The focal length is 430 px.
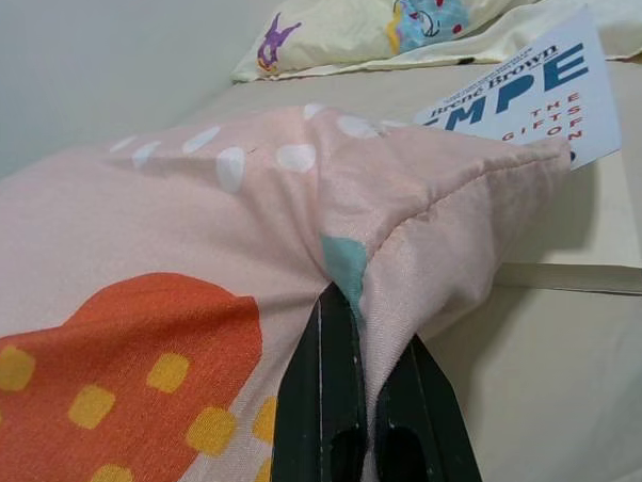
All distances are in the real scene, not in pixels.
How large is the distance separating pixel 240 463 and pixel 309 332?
34mm

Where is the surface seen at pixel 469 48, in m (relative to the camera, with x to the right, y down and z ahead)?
(0.213, -0.275, 0.605)

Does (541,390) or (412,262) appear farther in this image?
(541,390)

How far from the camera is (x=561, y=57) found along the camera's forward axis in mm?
310

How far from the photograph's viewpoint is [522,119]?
0.283 meters

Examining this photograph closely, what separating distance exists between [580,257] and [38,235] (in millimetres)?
252

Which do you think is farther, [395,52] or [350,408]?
[395,52]

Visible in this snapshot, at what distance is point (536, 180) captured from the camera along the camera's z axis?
0.146 meters

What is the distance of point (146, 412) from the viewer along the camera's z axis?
93mm

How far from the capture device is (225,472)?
9.0 cm

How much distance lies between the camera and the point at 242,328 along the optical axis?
0.103 m

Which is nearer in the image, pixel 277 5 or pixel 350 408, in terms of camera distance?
pixel 350 408

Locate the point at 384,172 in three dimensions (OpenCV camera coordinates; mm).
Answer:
(17, -18, 113)

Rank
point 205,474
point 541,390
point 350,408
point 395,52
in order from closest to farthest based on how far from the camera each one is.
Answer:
1. point 350,408
2. point 205,474
3. point 541,390
4. point 395,52

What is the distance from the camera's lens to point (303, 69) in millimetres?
835

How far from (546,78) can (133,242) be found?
0.303 m

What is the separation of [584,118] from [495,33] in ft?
1.335

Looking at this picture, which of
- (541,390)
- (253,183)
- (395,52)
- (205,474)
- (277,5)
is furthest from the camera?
(277,5)

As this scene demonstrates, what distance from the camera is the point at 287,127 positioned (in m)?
0.149

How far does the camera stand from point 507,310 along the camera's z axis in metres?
0.236

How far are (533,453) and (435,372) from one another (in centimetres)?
16.1

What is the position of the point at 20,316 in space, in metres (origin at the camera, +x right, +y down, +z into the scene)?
(-0.079, 0.020, 0.110)

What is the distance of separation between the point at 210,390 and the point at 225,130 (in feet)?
0.320
